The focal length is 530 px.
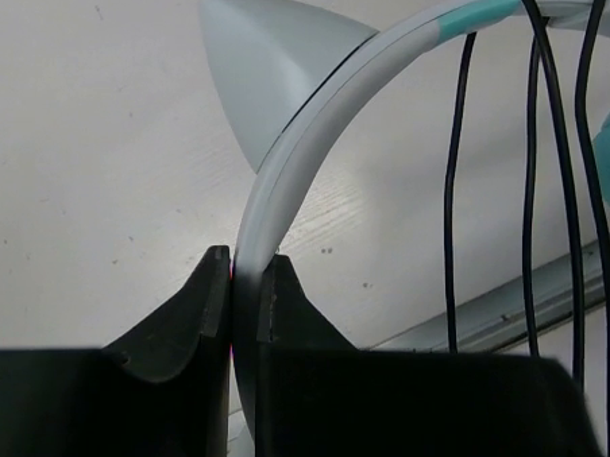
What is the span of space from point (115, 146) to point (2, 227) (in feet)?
0.45

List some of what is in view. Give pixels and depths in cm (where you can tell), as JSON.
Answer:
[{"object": "headband", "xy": [313, 131], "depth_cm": 12.5}, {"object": "cable", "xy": [531, 184]}]

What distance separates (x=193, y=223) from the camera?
1.478 feet

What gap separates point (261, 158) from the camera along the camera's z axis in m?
0.14

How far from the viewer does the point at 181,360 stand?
2.77 inches

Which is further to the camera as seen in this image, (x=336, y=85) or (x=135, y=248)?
(x=135, y=248)

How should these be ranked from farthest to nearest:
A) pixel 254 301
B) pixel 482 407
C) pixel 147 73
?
1. pixel 147 73
2. pixel 254 301
3. pixel 482 407

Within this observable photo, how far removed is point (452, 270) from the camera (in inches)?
16.27

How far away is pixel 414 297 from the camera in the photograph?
42.1 centimetres

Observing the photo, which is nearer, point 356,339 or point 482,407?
point 482,407

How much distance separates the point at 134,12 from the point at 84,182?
0.525 feet

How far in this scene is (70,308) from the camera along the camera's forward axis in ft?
1.54

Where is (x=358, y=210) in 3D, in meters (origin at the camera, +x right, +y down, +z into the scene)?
(0.042, -0.014, 0.427)

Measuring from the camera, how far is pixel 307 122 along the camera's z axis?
12.4cm

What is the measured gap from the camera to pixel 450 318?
41.7 cm

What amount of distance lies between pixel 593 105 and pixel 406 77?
0.448ft

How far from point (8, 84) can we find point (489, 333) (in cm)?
47.8

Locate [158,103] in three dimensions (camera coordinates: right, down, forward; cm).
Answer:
(-12.9, -11.0, 45.5)
